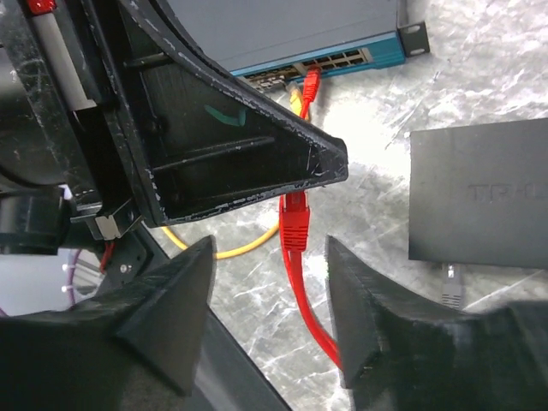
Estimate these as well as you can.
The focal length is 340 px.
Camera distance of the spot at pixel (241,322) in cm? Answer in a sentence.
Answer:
The camera is separated from the spot at pixel (241,322) by 34.0 centimetres.
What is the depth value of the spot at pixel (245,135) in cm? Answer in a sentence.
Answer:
Measured from the camera, the spot at pixel (245,135) is 13.8 centimetres away.
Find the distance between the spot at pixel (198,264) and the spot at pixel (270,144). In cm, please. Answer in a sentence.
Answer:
As the crow flies, the spot at pixel (198,264) to the spot at pixel (270,144) is 5.6 centimetres.
